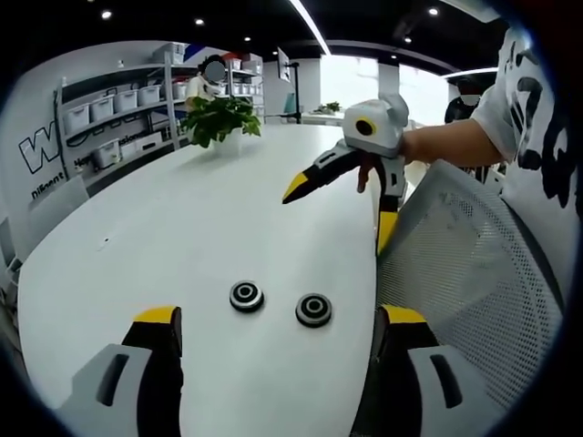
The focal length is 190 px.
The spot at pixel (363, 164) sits 26 cm from the camera.
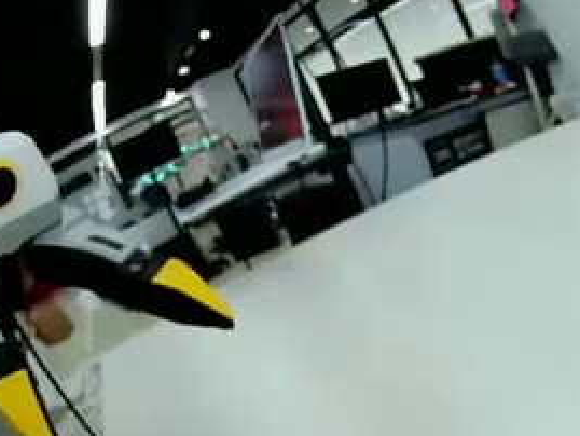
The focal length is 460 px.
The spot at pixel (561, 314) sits 25 cm from the camera.
